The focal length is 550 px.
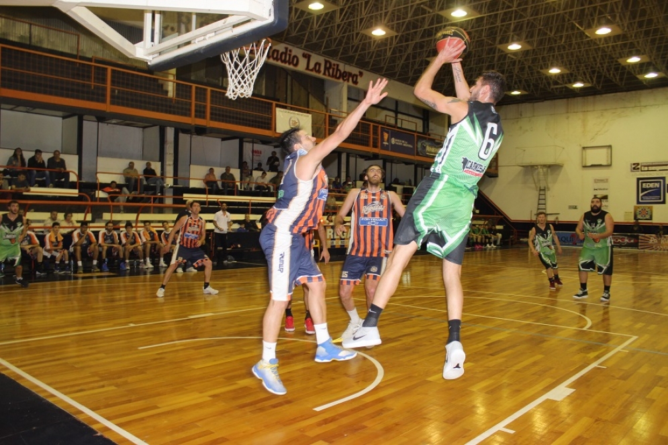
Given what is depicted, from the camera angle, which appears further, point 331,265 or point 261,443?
point 331,265

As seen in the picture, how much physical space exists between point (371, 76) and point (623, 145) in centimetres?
1300

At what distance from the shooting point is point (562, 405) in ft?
12.3

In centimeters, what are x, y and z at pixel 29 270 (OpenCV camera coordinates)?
(-679, 108, 1220)

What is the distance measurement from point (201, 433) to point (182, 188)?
15.7 metres

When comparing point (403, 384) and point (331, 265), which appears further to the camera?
point (331, 265)

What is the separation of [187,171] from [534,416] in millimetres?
18485

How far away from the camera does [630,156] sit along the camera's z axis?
2681 centimetres

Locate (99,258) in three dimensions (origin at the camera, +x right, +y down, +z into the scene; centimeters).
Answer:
(-599, 91, 1393)

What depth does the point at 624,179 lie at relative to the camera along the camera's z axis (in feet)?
88.7

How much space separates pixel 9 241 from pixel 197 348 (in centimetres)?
698

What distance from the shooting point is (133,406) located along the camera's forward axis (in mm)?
3594

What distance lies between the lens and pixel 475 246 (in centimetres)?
2480

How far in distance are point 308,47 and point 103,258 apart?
43.2 feet

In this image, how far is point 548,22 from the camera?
1983 centimetres

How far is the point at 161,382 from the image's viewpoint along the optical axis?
416 centimetres

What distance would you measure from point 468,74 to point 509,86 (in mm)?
2896

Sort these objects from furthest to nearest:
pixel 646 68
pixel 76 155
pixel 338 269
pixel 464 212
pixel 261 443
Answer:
pixel 646 68, pixel 76 155, pixel 338 269, pixel 464 212, pixel 261 443

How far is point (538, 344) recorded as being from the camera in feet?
18.8

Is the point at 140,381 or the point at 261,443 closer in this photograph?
the point at 261,443

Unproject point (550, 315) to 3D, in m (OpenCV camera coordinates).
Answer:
(3.01, 1.30, 7.62)

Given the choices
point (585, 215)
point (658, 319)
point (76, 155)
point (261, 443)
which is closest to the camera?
point (261, 443)

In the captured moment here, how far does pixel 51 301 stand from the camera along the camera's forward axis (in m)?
8.28
